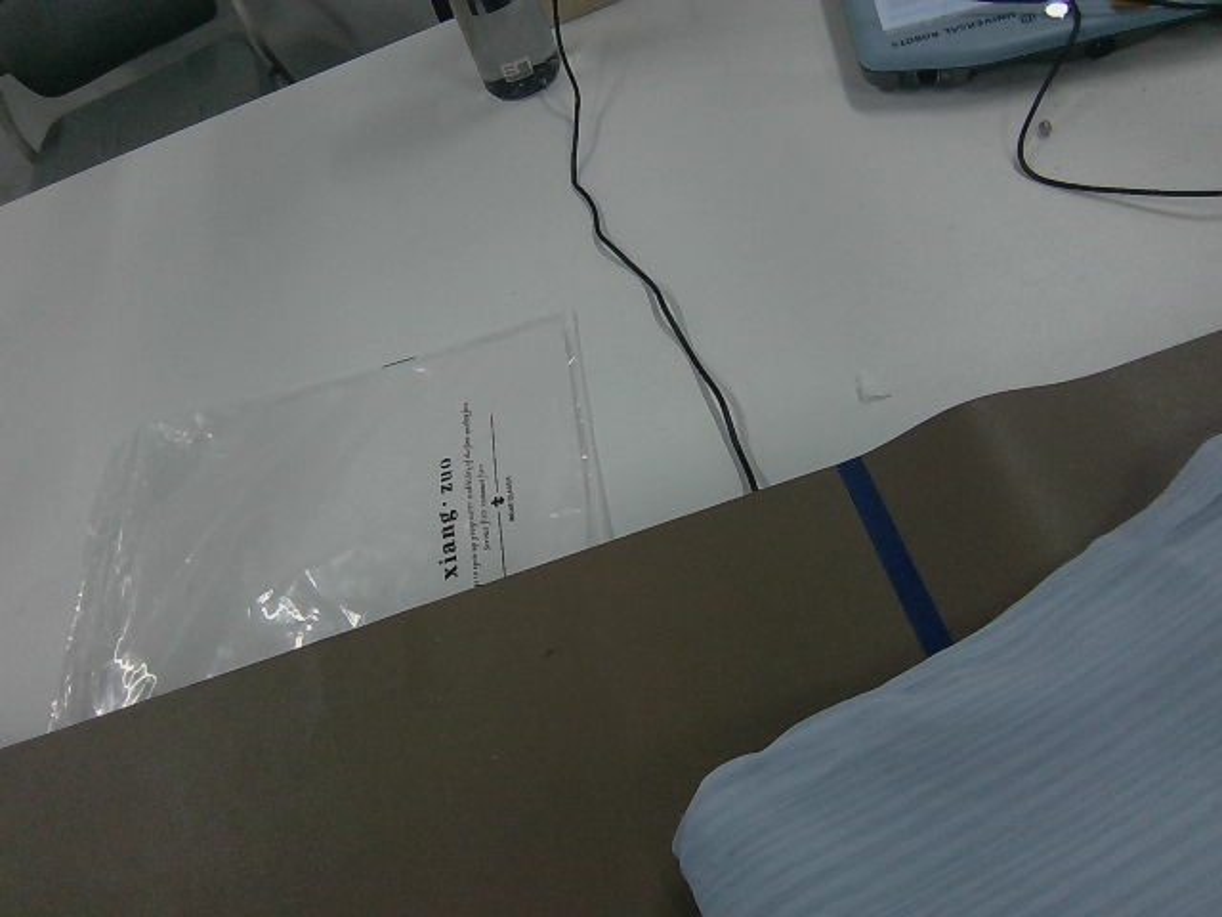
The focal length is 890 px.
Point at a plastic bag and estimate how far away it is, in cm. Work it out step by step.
Location: (264, 526)
Edges: (82, 584), (586, 411)
Apparent size = √((586 - 82)² + (584 - 411)²) = 533 px
Physical size ≈ 34.5 cm
Depth = focal length × physical size / apparent size = 890 × 34.5 / 533 = 57.6 cm
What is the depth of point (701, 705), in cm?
31.4
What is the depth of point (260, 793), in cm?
34.2
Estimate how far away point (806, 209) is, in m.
0.586
